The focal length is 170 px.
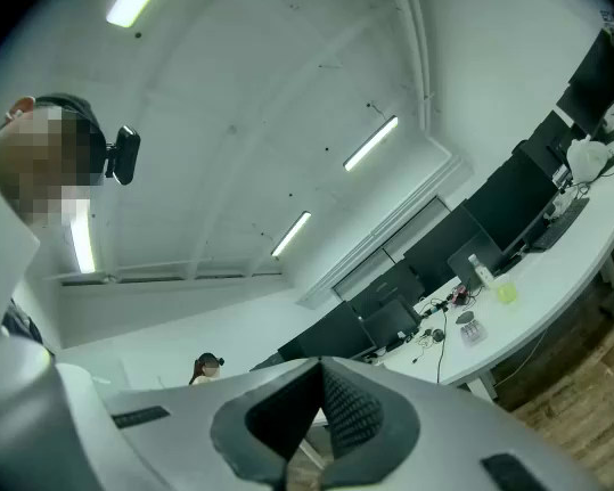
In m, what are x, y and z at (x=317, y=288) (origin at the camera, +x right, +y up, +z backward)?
(0.255, -1.106, -4.284)

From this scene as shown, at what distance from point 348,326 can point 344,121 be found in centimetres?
310.5

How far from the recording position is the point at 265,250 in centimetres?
399.3

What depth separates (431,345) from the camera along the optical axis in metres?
0.60

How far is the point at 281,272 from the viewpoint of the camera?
5.09 meters

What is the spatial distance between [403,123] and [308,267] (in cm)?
400.9

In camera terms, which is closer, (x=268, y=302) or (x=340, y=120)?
(x=340, y=120)

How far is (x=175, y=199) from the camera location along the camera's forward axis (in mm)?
2176

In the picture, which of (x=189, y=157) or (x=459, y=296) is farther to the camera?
(x=189, y=157)

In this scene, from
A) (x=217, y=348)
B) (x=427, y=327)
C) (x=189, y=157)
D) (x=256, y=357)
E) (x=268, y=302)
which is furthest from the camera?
(x=268, y=302)

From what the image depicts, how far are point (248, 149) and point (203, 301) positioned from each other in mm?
2751

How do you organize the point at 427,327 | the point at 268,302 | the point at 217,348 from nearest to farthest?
the point at 427,327 < the point at 217,348 < the point at 268,302

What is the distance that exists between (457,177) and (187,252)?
18.307 feet

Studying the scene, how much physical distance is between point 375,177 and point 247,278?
3.89 metres

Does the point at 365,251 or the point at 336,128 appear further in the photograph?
the point at 365,251

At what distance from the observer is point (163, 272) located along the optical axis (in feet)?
9.28

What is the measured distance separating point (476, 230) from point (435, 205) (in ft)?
10.66

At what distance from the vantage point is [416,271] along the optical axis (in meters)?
1.14

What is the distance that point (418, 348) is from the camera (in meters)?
0.67

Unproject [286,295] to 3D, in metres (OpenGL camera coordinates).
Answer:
(-0.569, -1.347, -4.512)

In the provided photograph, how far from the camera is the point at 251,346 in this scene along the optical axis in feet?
9.15

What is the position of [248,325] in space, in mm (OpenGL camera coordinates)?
(-1193, -1567, -3157)

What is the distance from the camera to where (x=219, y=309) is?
3059mm
